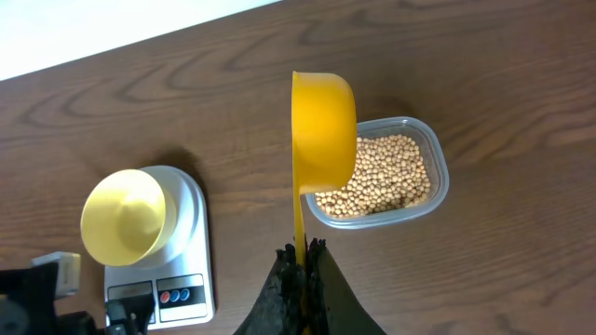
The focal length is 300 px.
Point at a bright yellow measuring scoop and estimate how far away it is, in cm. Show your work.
Position in the image: (323, 108)
Edge pixels: (293, 168), (353, 168)
Apparent size = 353 - 293 = 60 px
True size ≈ 2.2 cm
Distance from the camera = focal length * true size / apparent size = 300 * 2.2 / 60 = 11.0 cm
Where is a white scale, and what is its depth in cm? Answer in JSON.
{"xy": [170, 274], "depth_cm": 40.4}
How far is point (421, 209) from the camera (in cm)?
32.8
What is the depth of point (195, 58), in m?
0.523
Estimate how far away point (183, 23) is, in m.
0.538
